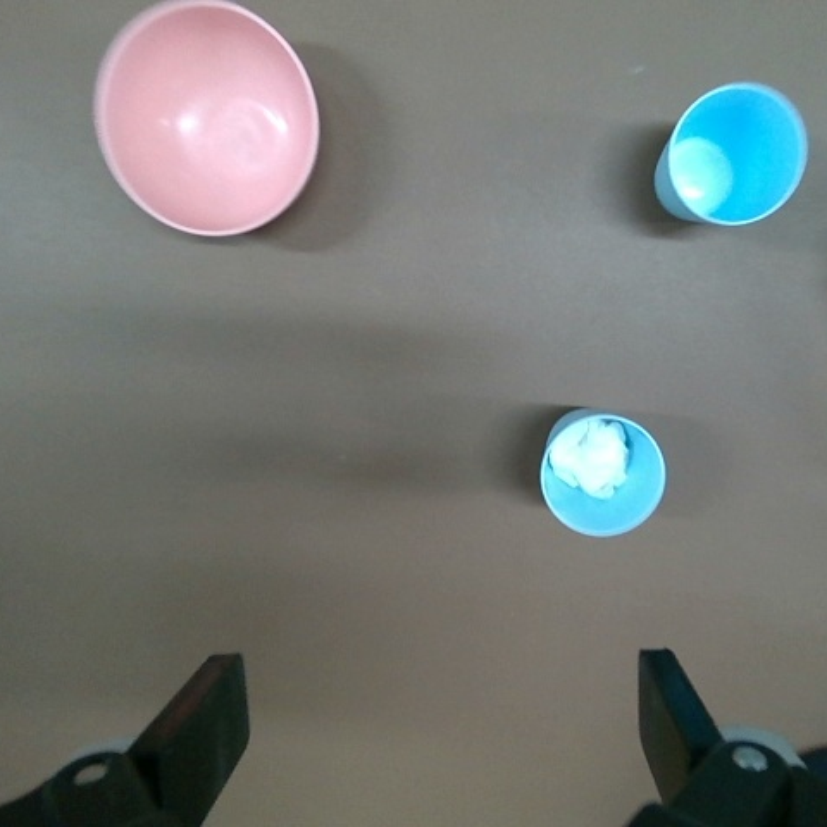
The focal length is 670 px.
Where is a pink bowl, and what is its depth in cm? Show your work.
Position in the image: (205, 116)
Endpoints: (95, 118), (317, 118)
Span in pixels = 317 - 95 = 222 px
Physical span ≈ 13.3 cm
Distance from the camera = focal length × physical span / span in pixels = 670 × 13.3 / 222 = 40.1 cm
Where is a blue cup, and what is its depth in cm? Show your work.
Position in the image: (731, 164)
Endpoints: (704, 220), (770, 88)
Span in pixels = √((770 - 704)² + (220 - 88)²) = 148 px
Physical span ≈ 9.1 cm
Distance from the camera = focal length × physical span / span in pixels = 670 × 9.1 / 148 = 41.2 cm
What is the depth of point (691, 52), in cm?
43.4
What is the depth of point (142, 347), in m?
0.480
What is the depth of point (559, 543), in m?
0.502
